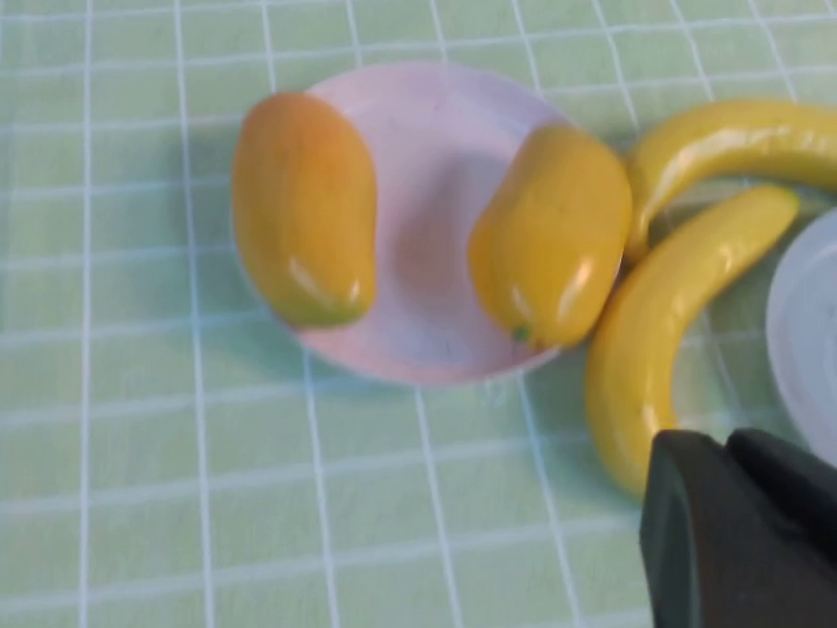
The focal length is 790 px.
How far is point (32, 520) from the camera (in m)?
0.325
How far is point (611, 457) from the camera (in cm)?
33.0
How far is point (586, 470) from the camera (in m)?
0.348
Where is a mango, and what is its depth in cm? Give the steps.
Position in the image: (304, 202)
Edges: (304, 93), (304, 326)
Size in the image = 326 - 93 = 233 px
True size ≈ 10.5 cm
Distance from the camera = focal length × true size / size in the image = 790 × 10.5 / 233 = 35.6 cm
